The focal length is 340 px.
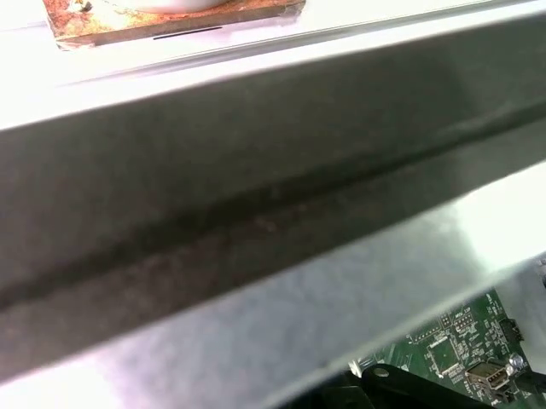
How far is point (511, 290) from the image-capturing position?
0.221m

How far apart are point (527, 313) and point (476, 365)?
6.6cm

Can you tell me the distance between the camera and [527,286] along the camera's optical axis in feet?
0.735

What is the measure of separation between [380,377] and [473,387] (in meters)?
0.142

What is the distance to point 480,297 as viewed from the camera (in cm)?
19.7

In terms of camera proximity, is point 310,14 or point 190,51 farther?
point 310,14

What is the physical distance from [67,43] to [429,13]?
25.2 cm

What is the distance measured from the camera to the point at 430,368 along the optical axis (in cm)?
18.0

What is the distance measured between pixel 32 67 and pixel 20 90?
0.015 meters

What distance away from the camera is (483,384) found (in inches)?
7.23

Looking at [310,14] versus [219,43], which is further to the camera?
[310,14]

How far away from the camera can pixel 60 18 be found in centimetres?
18.3

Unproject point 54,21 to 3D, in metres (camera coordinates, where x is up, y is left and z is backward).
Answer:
(0.102, 0.118, -0.182)

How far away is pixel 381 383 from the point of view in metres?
0.081

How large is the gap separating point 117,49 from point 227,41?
0.066 meters

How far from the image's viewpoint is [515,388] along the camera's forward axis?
0.190 m

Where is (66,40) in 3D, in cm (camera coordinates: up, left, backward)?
(9.2, 11.2, -18.3)

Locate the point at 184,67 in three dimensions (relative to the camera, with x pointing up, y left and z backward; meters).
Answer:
(0.086, 0.053, -0.205)

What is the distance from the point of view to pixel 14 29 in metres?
0.184

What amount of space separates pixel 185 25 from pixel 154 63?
0.031 metres
